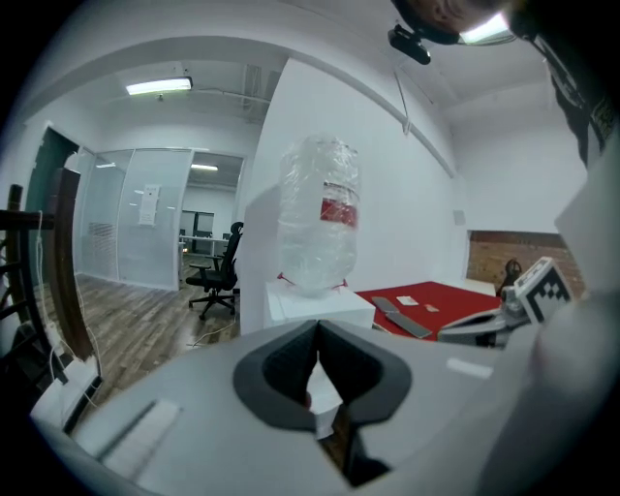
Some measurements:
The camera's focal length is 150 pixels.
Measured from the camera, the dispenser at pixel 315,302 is 0.371 m away.
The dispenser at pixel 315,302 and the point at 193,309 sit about 2.017 m from each other.
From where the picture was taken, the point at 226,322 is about 1.426 m away.
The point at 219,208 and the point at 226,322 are 3.777 m apart.
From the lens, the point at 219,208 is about 3.977 m away.
